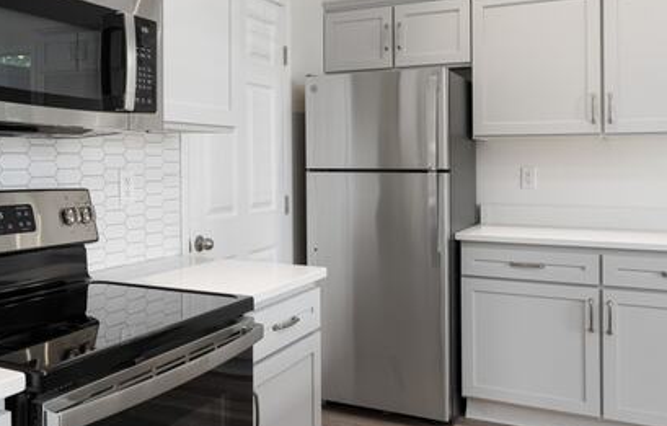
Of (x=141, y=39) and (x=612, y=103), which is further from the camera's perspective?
(x=612, y=103)

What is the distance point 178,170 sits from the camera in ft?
8.33

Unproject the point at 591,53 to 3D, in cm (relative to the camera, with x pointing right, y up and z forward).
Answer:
(117, 73, 325)

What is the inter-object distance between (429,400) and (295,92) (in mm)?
1624

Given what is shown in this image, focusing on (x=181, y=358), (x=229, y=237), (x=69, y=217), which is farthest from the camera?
(x=229, y=237)

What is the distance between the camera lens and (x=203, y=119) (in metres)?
2.15

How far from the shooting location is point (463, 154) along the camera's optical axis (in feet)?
11.4

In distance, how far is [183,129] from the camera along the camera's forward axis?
7.17ft

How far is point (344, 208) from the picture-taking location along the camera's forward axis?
11.1 ft

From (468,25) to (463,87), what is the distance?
31cm

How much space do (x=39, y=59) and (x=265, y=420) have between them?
1182 mm

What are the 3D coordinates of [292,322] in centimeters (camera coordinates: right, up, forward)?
(-13, -34, 216)

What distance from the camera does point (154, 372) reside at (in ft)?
4.66

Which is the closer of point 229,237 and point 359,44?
point 229,237

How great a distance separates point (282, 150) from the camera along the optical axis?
3.43 meters

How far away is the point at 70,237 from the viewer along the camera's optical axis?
6.24 feet

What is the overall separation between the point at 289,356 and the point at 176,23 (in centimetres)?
107

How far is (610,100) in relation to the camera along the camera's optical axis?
3.24 metres

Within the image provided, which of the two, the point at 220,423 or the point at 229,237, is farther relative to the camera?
the point at 229,237

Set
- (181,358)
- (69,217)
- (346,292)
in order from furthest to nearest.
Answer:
1. (346,292)
2. (69,217)
3. (181,358)

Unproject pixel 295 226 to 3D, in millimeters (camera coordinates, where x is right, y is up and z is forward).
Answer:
(-197, -66, 3591)

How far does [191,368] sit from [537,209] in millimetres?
2602

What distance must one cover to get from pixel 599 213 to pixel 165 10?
2526mm
